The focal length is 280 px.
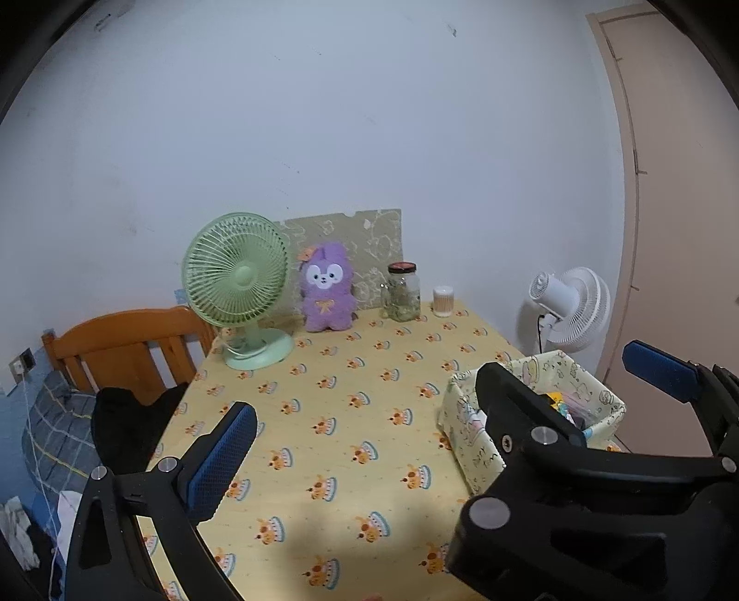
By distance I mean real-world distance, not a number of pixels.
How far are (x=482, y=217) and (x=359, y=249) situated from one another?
0.389 m

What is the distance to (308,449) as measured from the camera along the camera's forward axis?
1.207 feet

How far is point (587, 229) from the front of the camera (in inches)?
33.43

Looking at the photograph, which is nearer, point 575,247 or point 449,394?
point 449,394

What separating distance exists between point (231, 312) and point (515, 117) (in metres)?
0.972

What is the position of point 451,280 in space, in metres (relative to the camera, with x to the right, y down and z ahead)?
(0.239, -0.131, 0.840)

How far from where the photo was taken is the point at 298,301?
0.782 meters

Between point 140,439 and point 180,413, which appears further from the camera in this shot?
point 140,439

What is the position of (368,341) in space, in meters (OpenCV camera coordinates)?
(-0.010, 0.041, 0.650)

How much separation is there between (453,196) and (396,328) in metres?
0.415

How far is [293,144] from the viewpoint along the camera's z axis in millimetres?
608

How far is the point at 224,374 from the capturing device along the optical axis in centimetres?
55.5

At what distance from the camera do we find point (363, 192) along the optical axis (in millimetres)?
696

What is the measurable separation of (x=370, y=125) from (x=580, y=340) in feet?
2.800

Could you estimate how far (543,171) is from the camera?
0.735 m

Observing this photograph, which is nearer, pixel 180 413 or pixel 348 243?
pixel 180 413

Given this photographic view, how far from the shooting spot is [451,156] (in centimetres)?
68.7

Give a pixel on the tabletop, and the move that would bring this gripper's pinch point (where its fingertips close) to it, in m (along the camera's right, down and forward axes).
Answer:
(351, 416), offset (-0.033, 0.111, 0.298)
